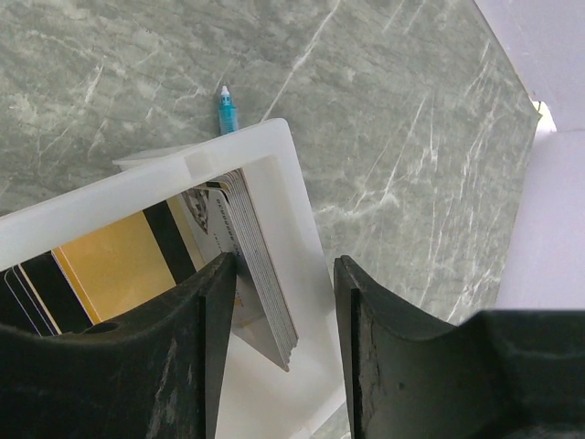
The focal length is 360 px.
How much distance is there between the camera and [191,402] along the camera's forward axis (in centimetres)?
8.7

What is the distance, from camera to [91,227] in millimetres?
93

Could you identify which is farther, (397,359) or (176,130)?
(176,130)

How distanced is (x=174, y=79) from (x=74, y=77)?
1.65 inches

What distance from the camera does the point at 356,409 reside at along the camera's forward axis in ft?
0.319

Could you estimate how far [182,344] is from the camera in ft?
0.267

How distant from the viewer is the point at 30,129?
0.458 feet

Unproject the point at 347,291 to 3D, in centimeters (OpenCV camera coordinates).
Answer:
(1.5, 2.2, 10.8)

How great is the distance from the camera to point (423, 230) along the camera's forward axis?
1.049 ft

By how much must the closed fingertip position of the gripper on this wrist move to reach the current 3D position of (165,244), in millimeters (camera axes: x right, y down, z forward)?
(-61, -4, 22)

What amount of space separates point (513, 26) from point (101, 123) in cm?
40.8

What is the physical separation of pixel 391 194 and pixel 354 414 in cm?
20.7

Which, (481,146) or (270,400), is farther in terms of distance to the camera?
(481,146)

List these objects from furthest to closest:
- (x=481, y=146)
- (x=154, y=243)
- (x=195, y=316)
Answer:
(x=481, y=146) → (x=154, y=243) → (x=195, y=316)

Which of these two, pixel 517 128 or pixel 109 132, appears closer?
pixel 109 132

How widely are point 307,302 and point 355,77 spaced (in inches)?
6.60

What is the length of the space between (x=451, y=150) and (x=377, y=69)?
12.1cm

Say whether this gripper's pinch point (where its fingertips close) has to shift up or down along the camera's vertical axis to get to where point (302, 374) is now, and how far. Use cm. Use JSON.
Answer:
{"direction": "down", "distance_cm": 5.0}

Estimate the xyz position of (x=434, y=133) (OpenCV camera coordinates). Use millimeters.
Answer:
(118, -73, 314)

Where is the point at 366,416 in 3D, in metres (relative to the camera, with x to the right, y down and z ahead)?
(0.016, 0.047, 0.084)

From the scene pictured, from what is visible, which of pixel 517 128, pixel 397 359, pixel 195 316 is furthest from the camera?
pixel 517 128

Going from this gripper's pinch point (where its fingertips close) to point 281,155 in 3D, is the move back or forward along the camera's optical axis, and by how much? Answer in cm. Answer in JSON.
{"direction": "back", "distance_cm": 1.9}

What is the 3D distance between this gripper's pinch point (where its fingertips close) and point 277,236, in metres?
0.018

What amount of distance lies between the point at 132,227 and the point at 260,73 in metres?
0.107

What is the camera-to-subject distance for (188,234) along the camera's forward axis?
17.6 centimetres

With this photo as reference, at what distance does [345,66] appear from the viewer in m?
0.240

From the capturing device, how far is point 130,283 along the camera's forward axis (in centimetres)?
16.1
